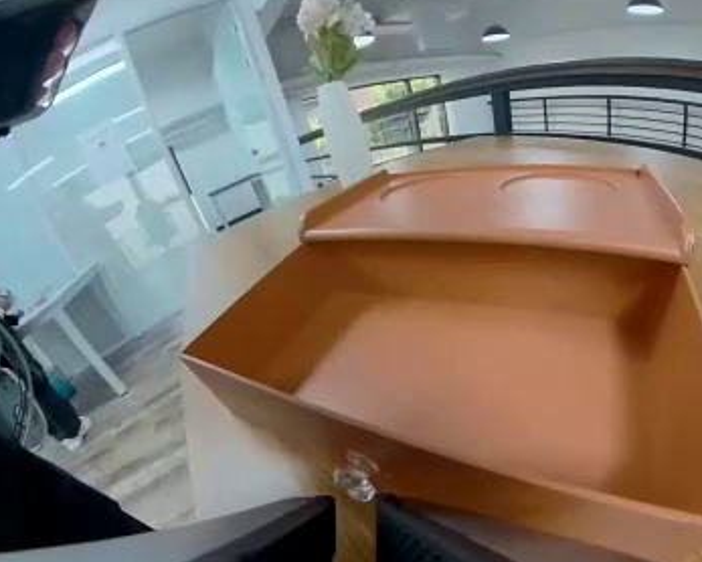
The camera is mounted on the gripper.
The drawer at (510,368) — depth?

5.7 inches

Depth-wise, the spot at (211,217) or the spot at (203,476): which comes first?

the spot at (203,476)

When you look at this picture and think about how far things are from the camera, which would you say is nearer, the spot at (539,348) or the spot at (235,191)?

the spot at (539,348)

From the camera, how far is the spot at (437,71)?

216.5 inches

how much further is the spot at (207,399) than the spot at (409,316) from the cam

1.2 inches

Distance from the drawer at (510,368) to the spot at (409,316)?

2.8 inches

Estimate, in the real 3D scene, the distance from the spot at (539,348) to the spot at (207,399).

9.6 inches

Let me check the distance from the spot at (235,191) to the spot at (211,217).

25.8 inches

